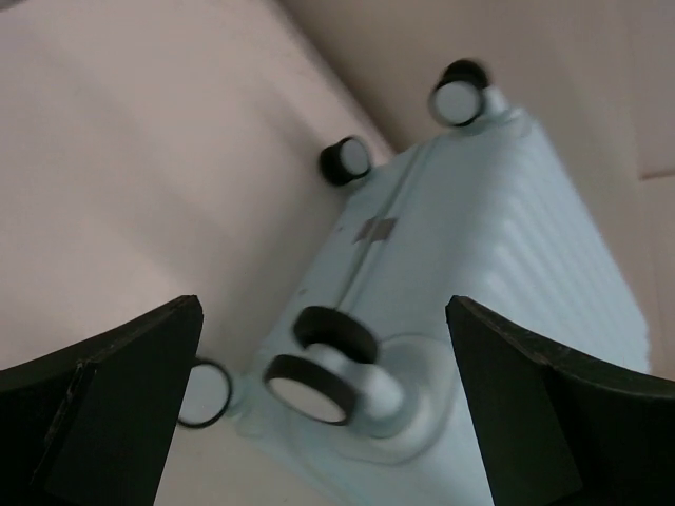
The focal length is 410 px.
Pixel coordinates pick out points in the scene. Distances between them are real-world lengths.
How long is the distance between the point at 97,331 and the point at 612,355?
49.1 centimetres

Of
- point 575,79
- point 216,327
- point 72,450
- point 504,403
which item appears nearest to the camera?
point 72,450

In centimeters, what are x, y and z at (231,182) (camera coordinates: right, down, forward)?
(-11.6, -8.1, 43.9)

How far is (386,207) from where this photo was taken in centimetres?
41.7

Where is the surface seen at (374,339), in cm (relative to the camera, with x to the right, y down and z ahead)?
(2.0, 4.6, 23.6)

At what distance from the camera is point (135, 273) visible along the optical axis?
1.168 feet

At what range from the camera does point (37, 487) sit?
72 millimetres

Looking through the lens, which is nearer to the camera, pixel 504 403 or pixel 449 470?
pixel 504 403

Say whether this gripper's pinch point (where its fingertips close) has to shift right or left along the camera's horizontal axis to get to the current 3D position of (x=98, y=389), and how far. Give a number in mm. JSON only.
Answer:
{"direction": "left", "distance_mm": 46}

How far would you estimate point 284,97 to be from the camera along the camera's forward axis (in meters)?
0.515

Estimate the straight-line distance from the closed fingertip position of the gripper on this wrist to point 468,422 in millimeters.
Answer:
139

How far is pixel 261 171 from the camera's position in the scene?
0.469 meters

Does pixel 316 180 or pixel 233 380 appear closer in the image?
pixel 233 380

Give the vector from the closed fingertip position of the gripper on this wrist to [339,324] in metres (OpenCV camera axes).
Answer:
(0.005, 0.020, 0.081)

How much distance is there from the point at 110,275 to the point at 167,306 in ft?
0.831

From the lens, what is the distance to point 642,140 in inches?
21.44

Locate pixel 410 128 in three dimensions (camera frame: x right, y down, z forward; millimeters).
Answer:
(109, -204, 640)

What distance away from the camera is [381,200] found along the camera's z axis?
0.438 m

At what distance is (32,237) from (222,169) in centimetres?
18.3

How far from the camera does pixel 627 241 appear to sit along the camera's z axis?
26.20 inches

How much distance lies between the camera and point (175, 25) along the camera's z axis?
1.403 ft

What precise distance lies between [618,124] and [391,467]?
543mm

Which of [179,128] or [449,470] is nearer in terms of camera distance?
[449,470]

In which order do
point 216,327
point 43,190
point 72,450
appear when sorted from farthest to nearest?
point 216,327 > point 43,190 > point 72,450

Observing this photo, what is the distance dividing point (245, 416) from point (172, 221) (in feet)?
0.640

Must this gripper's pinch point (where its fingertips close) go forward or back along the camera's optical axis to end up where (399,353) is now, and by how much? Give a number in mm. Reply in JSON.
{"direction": "forward", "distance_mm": 106}

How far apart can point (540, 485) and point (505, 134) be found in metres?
0.350
